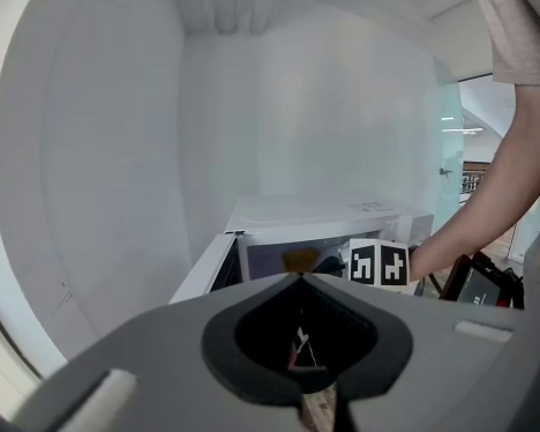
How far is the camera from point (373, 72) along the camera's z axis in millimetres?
970

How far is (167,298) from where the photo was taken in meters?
0.809

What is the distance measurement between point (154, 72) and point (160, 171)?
0.481 meters

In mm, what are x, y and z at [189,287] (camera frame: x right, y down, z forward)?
(-77, 68, 161)

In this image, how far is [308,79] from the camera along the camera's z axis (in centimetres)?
96.5

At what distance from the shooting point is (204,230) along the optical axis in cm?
121.1

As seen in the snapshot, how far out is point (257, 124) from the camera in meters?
1.038

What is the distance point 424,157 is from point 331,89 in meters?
1.199

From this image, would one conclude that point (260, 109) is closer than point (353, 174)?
Yes

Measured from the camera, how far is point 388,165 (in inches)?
48.59

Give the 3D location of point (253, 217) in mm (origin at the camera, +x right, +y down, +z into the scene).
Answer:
(-33, 4, 342)

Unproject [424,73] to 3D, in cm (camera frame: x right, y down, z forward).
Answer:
(156.0, -143.9, 99.1)

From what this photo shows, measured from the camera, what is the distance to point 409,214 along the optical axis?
29.6 centimetres

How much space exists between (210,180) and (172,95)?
22.92 inches

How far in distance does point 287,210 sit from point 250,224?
10.1cm

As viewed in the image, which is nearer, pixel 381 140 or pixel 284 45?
pixel 284 45

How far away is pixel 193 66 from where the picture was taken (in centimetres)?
87.1

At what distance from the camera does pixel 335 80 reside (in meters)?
0.978

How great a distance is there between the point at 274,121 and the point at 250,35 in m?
0.674

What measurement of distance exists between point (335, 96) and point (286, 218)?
118.9 cm
